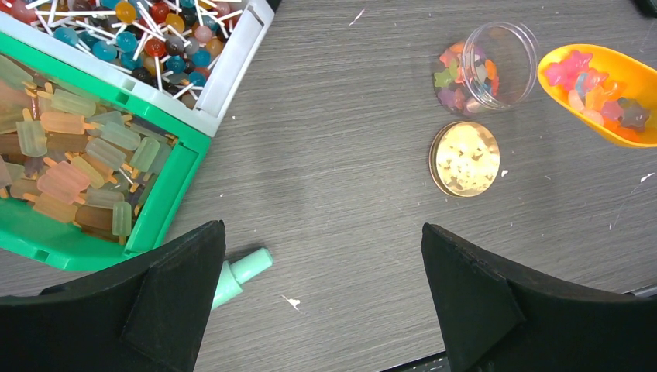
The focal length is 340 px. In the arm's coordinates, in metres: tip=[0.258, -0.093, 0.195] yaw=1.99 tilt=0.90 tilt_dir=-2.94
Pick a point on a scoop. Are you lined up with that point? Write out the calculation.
Scoop: pixel (628, 71)
Spot straight below the gripper: (276, 206)
Error right in the image ≈ 0.278 m
Error up in the image ≈ 0.116 m
Image right, in the arm's axes = (cos(yaw), sin(yaw)) = (cos(1.99), sin(1.99)) = (-0.407, 0.913)
Image up, in the arm's axes = (-sin(yaw), cos(yaw)) = (-0.913, -0.407)
Move = error right * image right + error up * image up = 0.278 * (-0.407, 0.913) + 0.116 * (-0.913, -0.407) = (-0.219, 0.207) m
New position = tip + move = (0.258, -0.093) + (-0.219, 0.207) = (0.039, 0.114) m
Length of the move = sqrt((-0.219)^2 + 0.207^2) = 0.301 m
Lined up (within 0.02 m)? 0.301 >= 0.02, so no
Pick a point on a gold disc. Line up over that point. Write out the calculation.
Gold disc: pixel (464, 154)
Spot straight below the gripper: (276, 206)
Error right in the image ≈ 0.200 m
Error up in the image ≈ 0.054 m
Image right, in the arm's axes = (cos(yaw), sin(yaw)) = (cos(1.99), sin(1.99)) = (-0.407, 0.913)
Image up, in the arm's axes = (-sin(yaw), cos(yaw)) = (-0.913, -0.407)
Move = error right * image right + error up * image up = 0.200 * (-0.407, 0.913) + 0.054 * (-0.913, -0.407) = (-0.131, 0.161) m
New position = tip + move = (0.258, -0.093) + (-0.131, 0.161) = (0.127, 0.068) m
Length of the move = sqrt((-0.131)^2 + 0.161^2) = 0.208 m
Lined up to begin with (within 0.02 m)? 0.208 >= 0.02, so no
